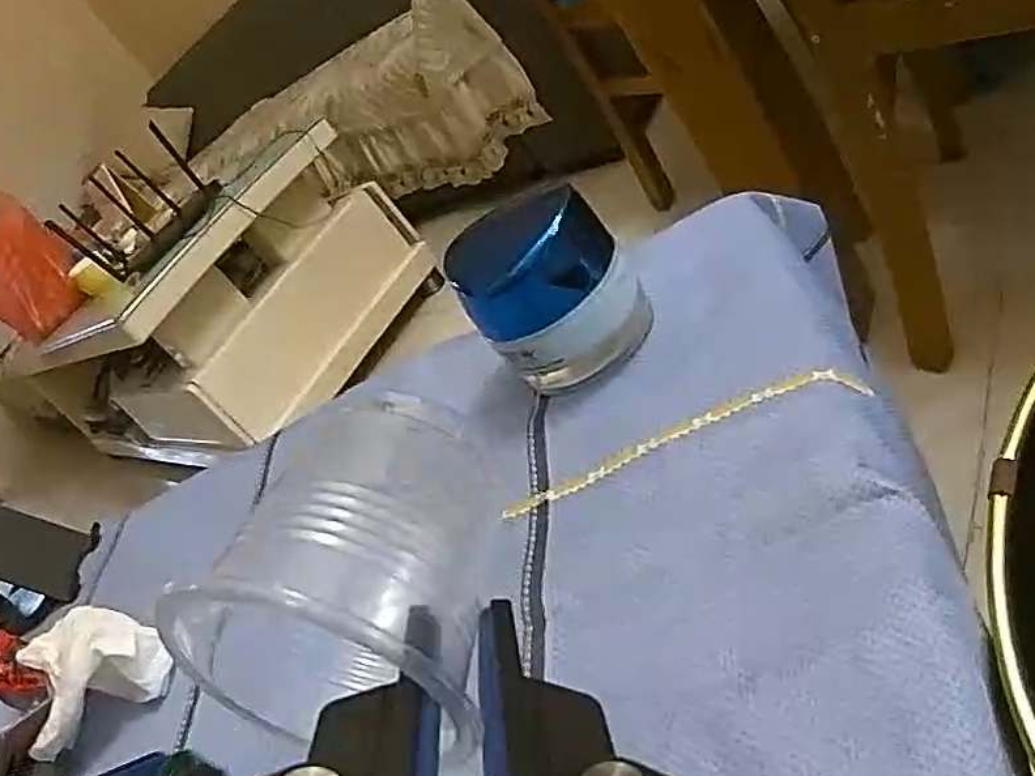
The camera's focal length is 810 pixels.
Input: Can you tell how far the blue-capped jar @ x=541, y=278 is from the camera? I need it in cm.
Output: The blue-capped jar @ x=541, y=278 sits about 28.0 centimetres away.
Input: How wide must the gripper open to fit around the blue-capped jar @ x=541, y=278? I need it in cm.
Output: About 5.9 centimetres.
